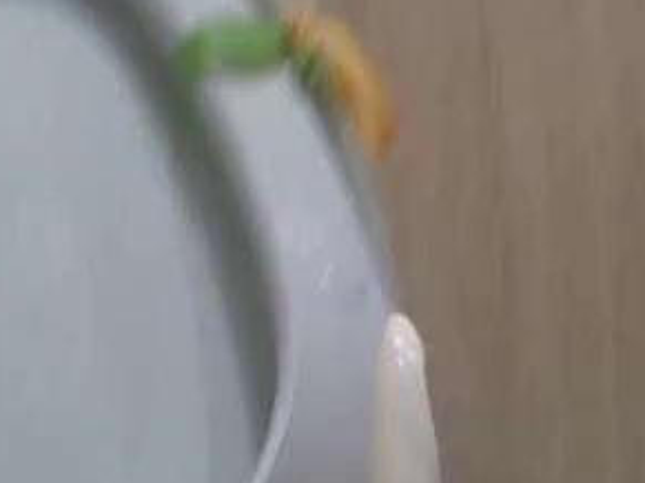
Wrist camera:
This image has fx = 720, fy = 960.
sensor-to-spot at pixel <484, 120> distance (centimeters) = 76.3
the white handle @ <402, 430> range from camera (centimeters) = 18.8
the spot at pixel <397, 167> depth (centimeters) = 85.4
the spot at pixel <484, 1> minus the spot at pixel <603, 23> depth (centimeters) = 10.9
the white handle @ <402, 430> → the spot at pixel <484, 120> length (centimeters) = 60.9
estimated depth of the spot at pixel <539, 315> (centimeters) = 68.7
